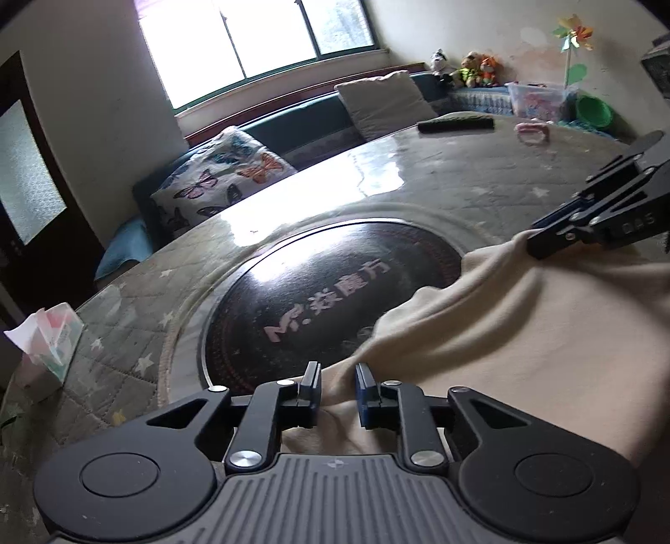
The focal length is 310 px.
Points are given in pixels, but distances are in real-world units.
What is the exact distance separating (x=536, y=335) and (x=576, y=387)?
3.9 centimetres

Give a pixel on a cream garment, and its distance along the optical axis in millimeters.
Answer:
(503,334), 153 millimeters

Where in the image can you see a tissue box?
(50, 338)

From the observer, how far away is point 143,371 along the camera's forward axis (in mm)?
239

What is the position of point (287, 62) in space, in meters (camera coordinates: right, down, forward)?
(-0.426, -1.996, 2.133)

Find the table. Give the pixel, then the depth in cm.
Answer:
(460, 180), 34.0 cm

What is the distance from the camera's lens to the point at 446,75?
5.996 feet

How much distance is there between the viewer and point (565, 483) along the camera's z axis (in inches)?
1.67

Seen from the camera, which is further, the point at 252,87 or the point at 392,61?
the point at 392,61

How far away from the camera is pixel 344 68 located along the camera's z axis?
2240 mm

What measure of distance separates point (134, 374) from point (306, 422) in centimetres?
22.7

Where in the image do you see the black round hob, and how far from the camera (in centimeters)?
(335, 293), 24.8 centimeters

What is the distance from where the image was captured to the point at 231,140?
4.637 feet

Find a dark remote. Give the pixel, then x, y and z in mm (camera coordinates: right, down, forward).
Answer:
[457, 124], at (240, -337, 522)

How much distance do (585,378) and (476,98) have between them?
2.323 m

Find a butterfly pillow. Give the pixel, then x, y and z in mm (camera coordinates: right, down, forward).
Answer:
[218,180], at (-556, -536, 1329)

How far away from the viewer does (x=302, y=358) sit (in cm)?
20.8

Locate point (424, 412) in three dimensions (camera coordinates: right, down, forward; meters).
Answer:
(0.026, 0.035, 0.084)

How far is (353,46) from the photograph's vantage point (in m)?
2.269

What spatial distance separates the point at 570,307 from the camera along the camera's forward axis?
5.75 inches

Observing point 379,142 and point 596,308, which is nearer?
point 596,308

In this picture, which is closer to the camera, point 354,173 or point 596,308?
point 596,308

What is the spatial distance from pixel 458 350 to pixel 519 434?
0.090 metres
